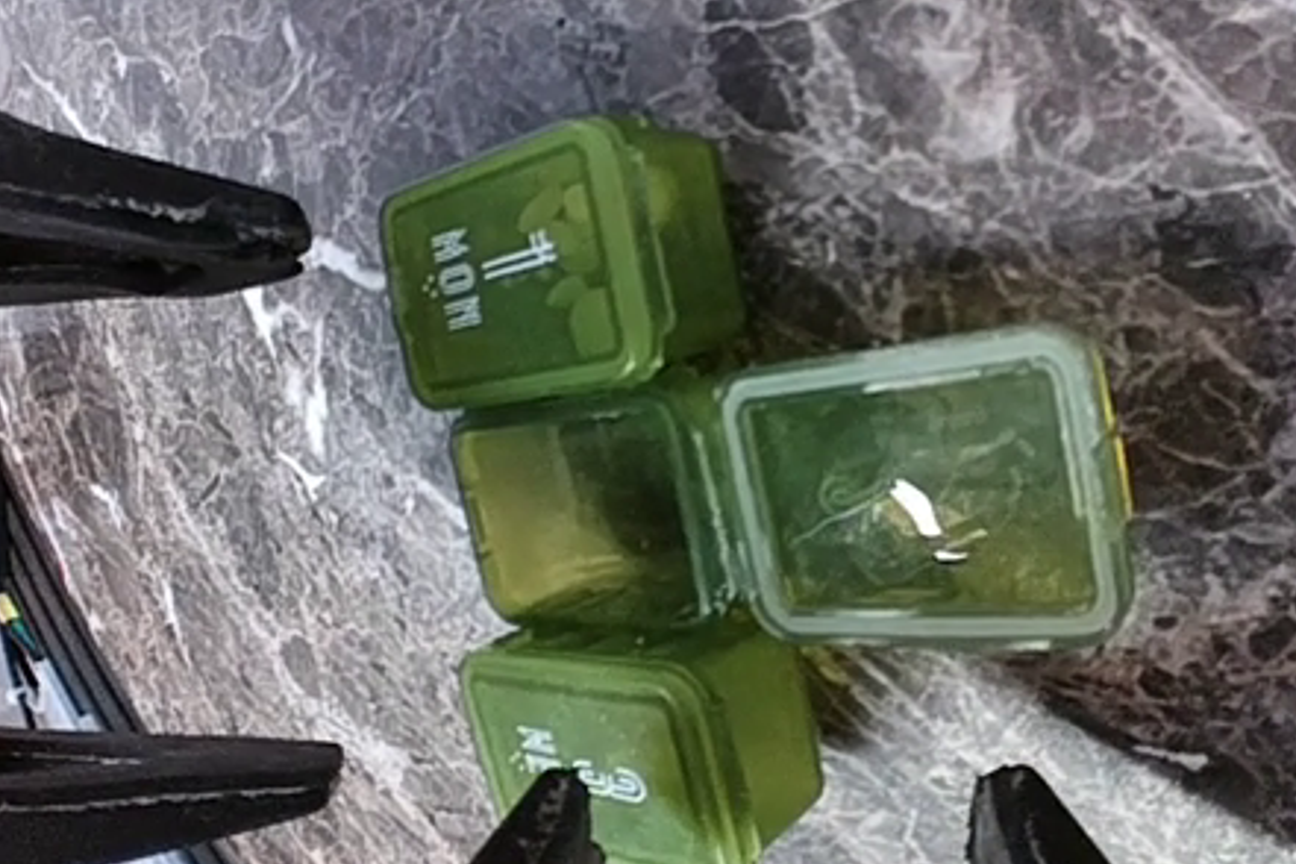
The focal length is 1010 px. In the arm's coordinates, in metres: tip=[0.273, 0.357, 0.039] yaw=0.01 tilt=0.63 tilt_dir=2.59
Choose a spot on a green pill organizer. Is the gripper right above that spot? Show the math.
Green pill organizer: pixel (683, 730)
Going straight down, the gripper lands at: (905, 703)
Gap right in the image ≈ -0.012 m
Gap up in the image ≈ 0.007 m (measured parallel to the ground, though from here the point appears below the landing spot)
Image right, in the arm's axes = (cos(yaw), sin(yaw)) = (cos(0.01), sin(0.01)) = (1.000, 0.010)
Image up, in the arm's axes = (-sin(yaw), cos(yaw)) = (-0.010, 1.000)
Move = gap right × image right + gap up × image up = -0.012 × (1.000, 0.010) + 0.007 × (-0.010, 1.000) = (-0.012, 0.007) m
Goal = tip + move = (0.273, 0.357) + (-0.012, 0.007) = (0.261, 0.364) m
Distance to move = √((-0.012)² + 0.007²) = 0.014 m
Lined up (within 0.02 m)? 0.014 < 0.02, so yes
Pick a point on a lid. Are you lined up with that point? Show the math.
Lid: pixel (933, 492)
Going straight down, the gripper lands at: (905, 703)
Gap right in the image ≈ 0.011 m
Gap up in the image ≈ 0.035 m
Image right, in the arm's axes = (cos(yaw), sin(yaw)) = (cos(0.01), sin(0.01)) = (1.000, 0.010)
Image up, in the arm's axes = (-sin(yaw), cos(yaw)) = (-0.010, 1.000)
Move = gap right × image right + gap up × image up = 0.011 × (1.000, 0.010) + 0.035 × (-0.010, 1.000) = (0.011, 0.035) m
Goal = tip + move = (0.273, 0.357) + (0.011, 0.035) = (0.284, 0.392) m
Distance to move = √(0.011² + 0.035²) = 0.037 m
Lined up (within 0.02 m)? 0.037 ≥ 0.02, so no
